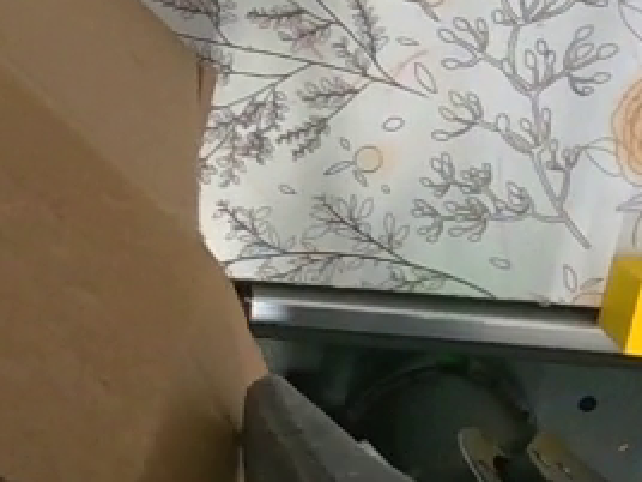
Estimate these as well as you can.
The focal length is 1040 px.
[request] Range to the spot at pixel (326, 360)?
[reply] Around 360 millimetres.
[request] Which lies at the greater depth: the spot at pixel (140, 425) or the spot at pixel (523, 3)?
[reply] The spot at pixel (523, 3) is the farther one.
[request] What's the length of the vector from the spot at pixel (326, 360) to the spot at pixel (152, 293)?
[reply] Roughly 243 millimetres in a straight line.
